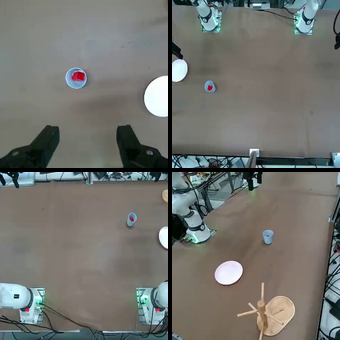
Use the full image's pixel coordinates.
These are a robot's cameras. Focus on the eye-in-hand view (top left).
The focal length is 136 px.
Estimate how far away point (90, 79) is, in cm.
58.1
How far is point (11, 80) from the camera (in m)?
0.58
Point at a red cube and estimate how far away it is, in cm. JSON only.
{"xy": [78, 75], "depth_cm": 53.7}
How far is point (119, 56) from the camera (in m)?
0.56
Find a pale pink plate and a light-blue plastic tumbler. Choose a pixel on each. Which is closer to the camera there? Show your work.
Pale pink plate: at (165, 96), depth ≈ 58.9 cm
Light-blue plastic tumbler: at (69, 80), depth ≈ 53.0 cm
Comparison: 53.0 < 58.9
Closer to the camera: light-blue plastic tumbler
